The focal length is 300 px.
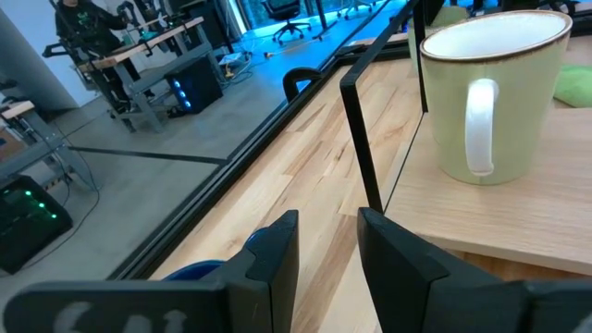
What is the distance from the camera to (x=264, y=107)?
9.858ft

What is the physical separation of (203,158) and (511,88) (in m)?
2.509

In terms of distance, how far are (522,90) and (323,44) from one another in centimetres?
430.4

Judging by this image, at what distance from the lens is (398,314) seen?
0.073 m

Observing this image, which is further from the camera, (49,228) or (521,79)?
(49,228)

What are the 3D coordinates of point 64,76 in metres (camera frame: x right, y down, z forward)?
(-3.931, -1.565, 4.961)

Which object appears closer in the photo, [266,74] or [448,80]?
[448,80]

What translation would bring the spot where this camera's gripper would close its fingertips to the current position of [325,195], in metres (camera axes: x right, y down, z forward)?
(0.023, 0.014, 0.276)

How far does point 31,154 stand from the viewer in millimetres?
2240

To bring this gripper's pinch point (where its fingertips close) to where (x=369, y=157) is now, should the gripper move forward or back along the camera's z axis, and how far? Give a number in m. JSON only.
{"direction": "forward", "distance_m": 0.107}

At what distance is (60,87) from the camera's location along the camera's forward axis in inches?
204.89

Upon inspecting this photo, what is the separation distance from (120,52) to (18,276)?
2109mm

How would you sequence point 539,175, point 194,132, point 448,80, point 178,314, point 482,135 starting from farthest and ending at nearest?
point 194,132, point 539,175, point 448,80, point 482,135, point 178,314

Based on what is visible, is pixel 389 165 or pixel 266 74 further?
pixel 266 74

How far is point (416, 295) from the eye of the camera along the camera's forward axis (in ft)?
0.206

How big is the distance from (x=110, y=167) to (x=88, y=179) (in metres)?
0.288

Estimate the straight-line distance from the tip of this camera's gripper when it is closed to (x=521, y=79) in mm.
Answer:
179

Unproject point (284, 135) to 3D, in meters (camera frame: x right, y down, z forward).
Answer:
(-0.027, -0.063, 0.550)

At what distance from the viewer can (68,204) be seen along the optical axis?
8.463ft

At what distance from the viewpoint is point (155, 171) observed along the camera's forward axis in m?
2.596

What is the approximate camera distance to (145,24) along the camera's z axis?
325.5cm

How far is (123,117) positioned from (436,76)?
3.933m

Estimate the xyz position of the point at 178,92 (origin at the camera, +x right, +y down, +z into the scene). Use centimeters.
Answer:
(-133.4, -86.4, 331.7)

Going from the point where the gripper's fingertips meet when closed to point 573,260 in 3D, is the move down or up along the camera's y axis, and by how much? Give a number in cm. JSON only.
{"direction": "down", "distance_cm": 4.0}

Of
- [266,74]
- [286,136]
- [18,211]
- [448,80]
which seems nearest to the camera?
[448,80]

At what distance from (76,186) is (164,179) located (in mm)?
1143

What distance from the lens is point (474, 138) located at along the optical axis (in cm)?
19.3
